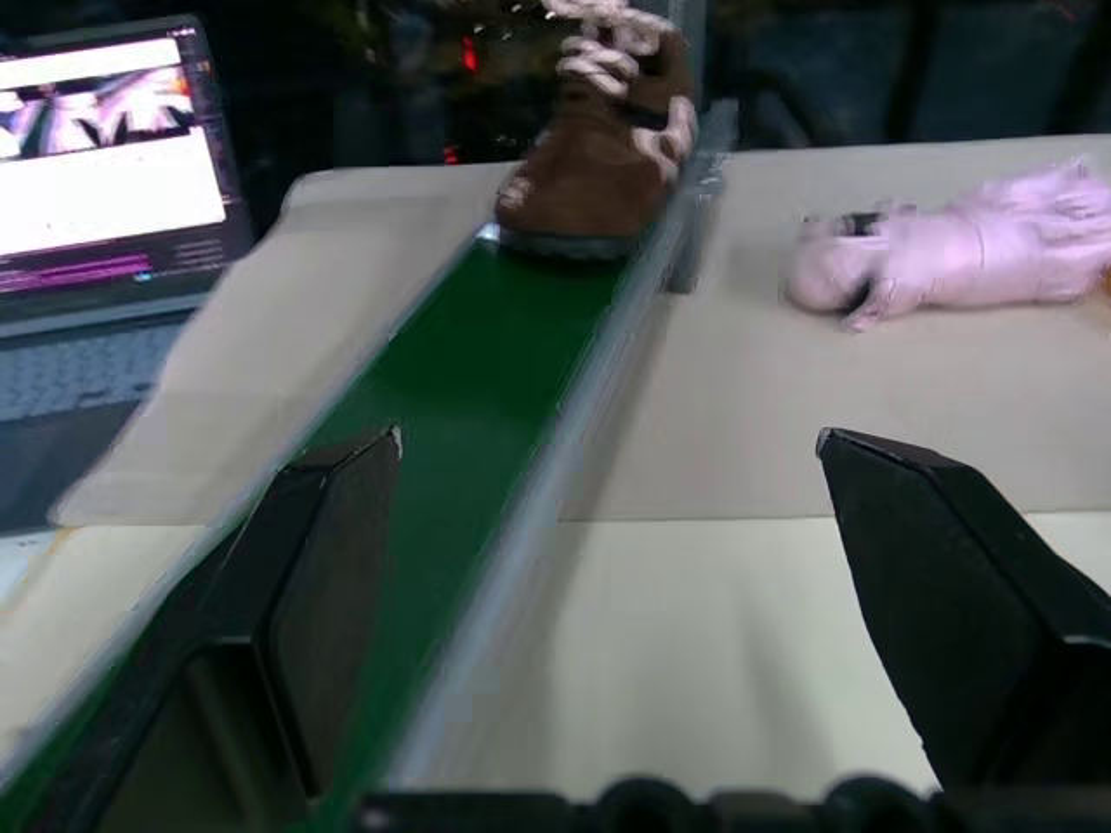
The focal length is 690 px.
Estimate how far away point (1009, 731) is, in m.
0.065
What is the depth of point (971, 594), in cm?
7.0
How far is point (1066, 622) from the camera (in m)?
0.061
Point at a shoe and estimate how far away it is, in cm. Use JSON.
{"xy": [596, 181], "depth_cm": 31.2}
